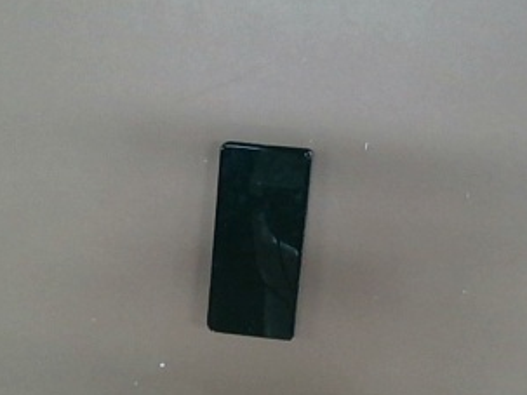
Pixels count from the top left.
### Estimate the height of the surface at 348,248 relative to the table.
0.000 m

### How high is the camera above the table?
0.521 m

